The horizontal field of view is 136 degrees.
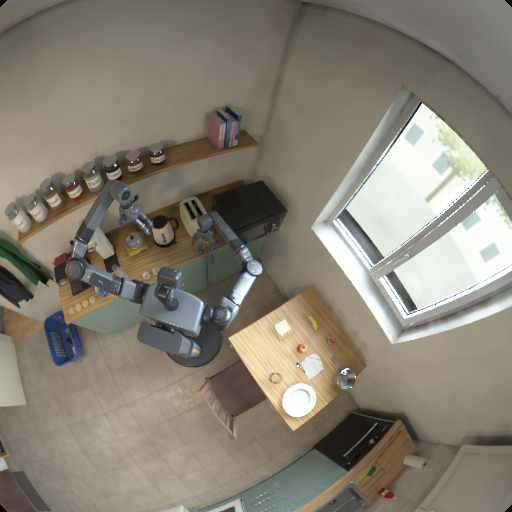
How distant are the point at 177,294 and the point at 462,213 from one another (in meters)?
1.47

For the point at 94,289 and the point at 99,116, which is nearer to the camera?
the point at 99,116

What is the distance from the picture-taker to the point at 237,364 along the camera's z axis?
165.9cm

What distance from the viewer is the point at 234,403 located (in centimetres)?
149.5

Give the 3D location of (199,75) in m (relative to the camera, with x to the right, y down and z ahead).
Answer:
(-0.309, -0.986, 0.857)

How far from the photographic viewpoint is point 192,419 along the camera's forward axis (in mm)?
1689

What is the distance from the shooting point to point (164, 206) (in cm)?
162.6

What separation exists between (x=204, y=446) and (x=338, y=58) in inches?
128.12

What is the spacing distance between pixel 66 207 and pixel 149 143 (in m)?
0.62

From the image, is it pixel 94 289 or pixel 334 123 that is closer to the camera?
pixel 334 123

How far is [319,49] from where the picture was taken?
76.4 cm

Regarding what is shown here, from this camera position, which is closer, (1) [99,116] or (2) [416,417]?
(1) [99,116]

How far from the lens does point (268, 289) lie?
251.1 centimetres

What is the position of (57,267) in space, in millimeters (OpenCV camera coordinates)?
(-1375, 80, 1041)

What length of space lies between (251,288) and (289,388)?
1.30 meters

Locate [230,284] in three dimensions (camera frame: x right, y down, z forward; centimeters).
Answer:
(-29.3, 32.8, 245.1)

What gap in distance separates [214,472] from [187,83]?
3.27m

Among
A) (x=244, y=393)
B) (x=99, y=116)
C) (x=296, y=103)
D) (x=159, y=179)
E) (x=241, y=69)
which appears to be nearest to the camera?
(x=99, y=116)

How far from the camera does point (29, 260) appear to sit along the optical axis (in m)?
0.94

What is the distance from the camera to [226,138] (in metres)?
1.19

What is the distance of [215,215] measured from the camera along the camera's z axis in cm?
131.4

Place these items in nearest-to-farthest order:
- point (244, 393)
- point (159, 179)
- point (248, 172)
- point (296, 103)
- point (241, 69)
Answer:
point (241, 69) < point (296, 103) < point (159, 179) < point (244, 393) < point (248, 172)

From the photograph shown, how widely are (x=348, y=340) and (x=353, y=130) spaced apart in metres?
1.57
